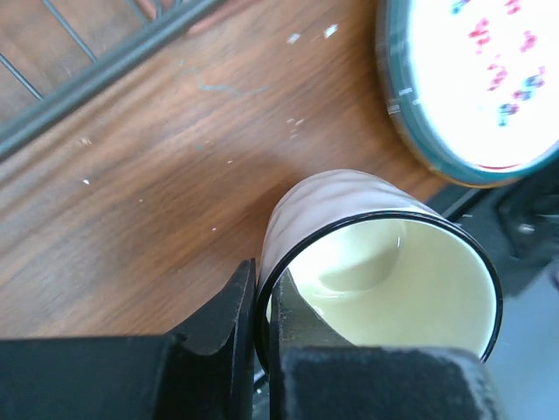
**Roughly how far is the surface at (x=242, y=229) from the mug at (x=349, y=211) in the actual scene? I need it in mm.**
approx. 128 mm

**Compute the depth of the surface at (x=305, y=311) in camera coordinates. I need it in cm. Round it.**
approx. 9 cm

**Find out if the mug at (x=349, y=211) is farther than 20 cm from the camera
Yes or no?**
no

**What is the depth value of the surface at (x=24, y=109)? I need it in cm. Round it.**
approx. 17 cm

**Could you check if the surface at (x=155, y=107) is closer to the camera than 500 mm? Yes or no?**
yes

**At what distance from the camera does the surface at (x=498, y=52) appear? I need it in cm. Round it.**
approx. 26 cm

